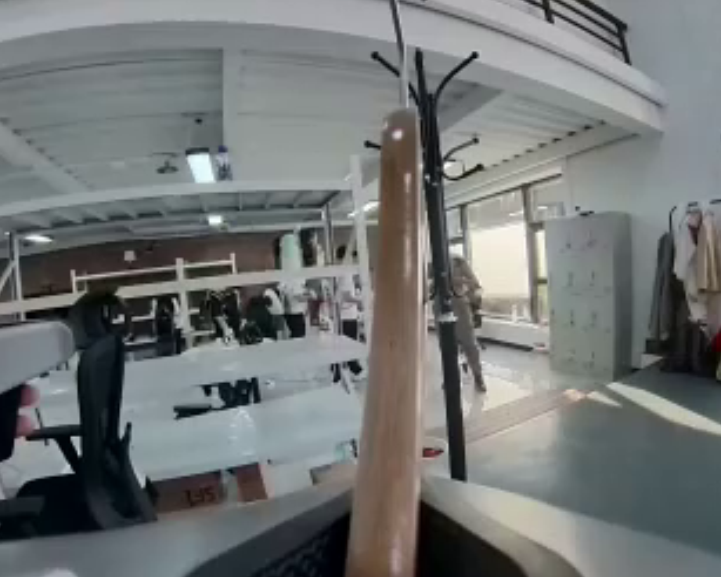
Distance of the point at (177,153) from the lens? 3186 mm.
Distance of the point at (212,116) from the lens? 2788 mm.
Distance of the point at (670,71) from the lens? 2327 mm.
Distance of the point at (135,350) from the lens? 5513 mm.
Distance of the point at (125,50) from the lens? 1431 mm.
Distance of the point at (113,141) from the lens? 2858 mm.
